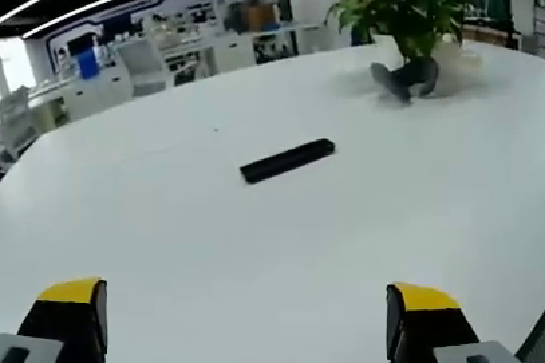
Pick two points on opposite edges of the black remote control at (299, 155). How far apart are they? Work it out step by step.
True size ≈ 15.0 cm
Opposite edges: (244, 176), (334, 143)
Size in pixels = √((334 − 244)² + (176 − 143)²) = 96 px
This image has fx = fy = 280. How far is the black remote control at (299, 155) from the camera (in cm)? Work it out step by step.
Distance from the camera = focal length × true size ÷ size in pixels = 280 × 15.0 ÷ 96 = 43.8 cm
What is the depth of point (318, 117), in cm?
56.0
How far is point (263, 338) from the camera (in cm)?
19.1
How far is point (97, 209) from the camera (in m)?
0.406
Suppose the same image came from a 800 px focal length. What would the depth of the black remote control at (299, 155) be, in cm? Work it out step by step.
Distance from the camera = focal length × true size ÷ size in pixels = 800 × 15.0 ÷ 96 = 125.0 cm
